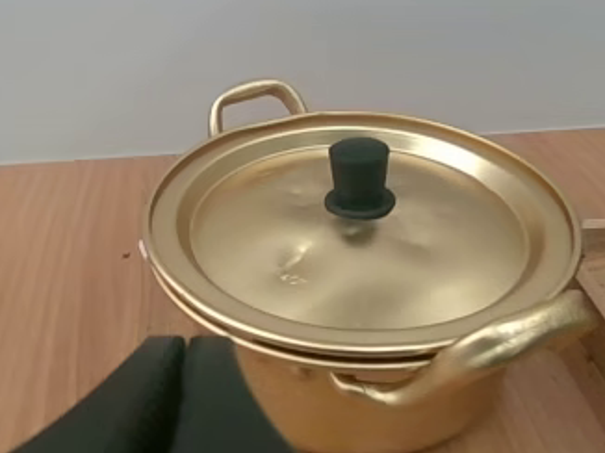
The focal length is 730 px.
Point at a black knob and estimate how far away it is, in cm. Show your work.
Pixel: (360, 177)
Opposite edges: (360, 138), (360, 220)
Span in the image = 220 - 138 = 82 px
Real span ≈ 3.2 cm
Depth = focal length * real span / span in the image = 730 * 3.2 / 82 = 28.5 cm
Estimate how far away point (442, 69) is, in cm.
48.2
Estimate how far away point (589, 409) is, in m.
0.292
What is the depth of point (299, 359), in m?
0.226
